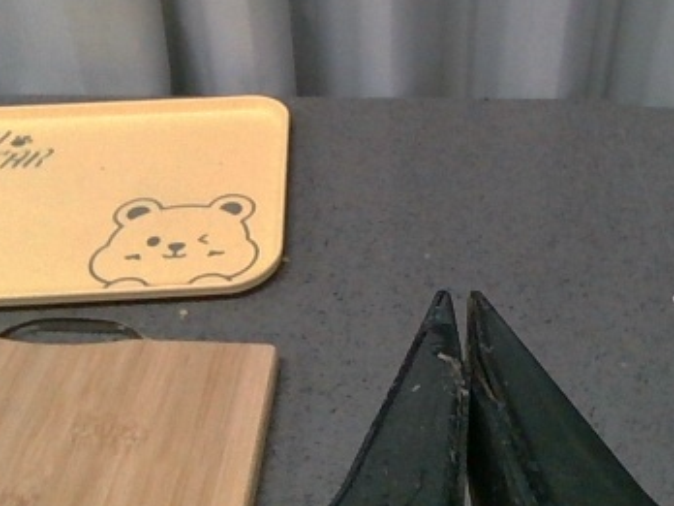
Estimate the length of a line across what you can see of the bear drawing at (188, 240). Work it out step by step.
Actual span: about 9.6 cm
Edges: (106, 244), (251, 237)
Span in pixels = sqrt((251 - 106)^2 + (244 - 237)^2) = 145 px
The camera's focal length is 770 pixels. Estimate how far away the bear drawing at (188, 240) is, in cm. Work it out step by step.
Distance from the camera = focal length * actual span / span in pixels = 770 * 9.6 / 145 = 51.0 cm
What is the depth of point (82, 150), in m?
0.612
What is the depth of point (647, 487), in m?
0.356
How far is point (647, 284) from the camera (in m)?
0.473
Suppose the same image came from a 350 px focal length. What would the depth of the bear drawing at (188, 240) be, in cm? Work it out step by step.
Distance from the camera = focal length * actual span / span in pixels = 350 * 9.6 / 145 = 23.2 cm
